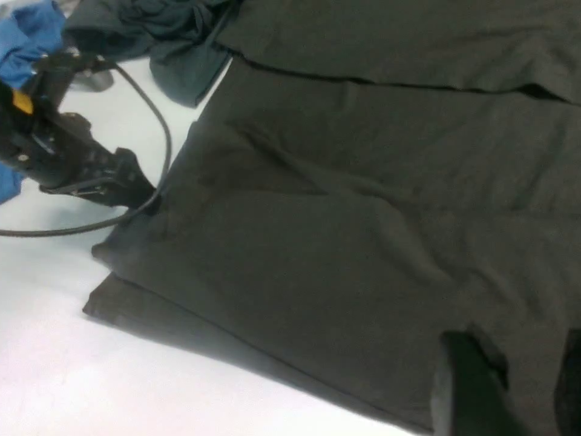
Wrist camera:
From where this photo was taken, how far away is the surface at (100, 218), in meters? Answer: 0.593m
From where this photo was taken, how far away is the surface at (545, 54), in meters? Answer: 0.509m
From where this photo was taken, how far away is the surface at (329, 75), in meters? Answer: 0.590m
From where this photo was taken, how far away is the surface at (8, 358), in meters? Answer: 0.536m
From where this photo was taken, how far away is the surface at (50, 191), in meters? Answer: 0.479m
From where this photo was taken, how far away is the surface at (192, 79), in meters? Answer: 0.655m
